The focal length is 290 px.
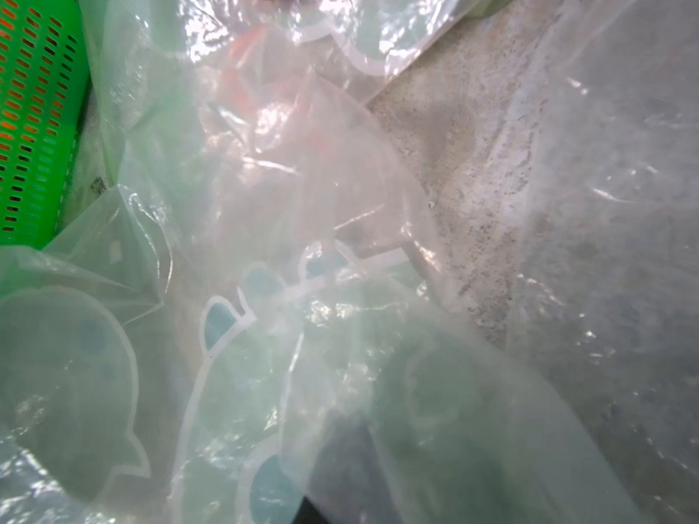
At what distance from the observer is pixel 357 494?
6.4 cm

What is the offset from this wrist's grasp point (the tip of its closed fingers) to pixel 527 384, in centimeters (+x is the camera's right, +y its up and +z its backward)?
(6.0, 1.3, -0.1)

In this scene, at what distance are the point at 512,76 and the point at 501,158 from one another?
1.09 inches

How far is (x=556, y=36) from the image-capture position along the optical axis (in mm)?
101

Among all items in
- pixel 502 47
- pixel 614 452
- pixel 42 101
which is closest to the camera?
pixel 614 452

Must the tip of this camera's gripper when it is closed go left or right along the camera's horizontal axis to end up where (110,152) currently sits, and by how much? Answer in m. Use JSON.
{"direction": "left", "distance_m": 0.178}

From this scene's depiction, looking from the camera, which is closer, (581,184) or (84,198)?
(581,184)

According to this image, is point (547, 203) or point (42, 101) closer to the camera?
point (547, 203)

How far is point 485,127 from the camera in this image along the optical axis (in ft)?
0.354

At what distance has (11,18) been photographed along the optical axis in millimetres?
189

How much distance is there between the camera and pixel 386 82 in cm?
12.0

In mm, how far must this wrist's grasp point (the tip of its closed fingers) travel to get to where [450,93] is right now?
119

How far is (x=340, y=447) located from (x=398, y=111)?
0.113 meters

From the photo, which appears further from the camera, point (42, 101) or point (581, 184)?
point (42, 101)

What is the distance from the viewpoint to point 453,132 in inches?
4.42

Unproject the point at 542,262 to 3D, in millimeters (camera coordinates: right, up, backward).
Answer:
(62, 0, -97)

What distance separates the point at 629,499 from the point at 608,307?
0.159 feet

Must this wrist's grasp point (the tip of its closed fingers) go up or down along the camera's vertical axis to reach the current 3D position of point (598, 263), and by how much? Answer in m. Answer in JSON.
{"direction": "up", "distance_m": 0.049}

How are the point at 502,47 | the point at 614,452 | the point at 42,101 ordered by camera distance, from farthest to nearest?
1. the point at 42,101
2. the point at 502,47
3. the point at 614,452

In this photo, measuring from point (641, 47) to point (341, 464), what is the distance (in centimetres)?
14.1

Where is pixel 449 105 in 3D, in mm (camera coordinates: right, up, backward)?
(38, 56, -113)

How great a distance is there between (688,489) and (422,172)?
11.1 centimetres

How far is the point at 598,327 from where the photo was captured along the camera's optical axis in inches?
3.54

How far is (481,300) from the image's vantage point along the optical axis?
104 mm

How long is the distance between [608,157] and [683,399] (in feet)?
0.215

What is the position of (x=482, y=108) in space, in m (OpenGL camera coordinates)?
(0.048, 0.052, -0.109)

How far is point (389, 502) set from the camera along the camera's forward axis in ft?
0.204
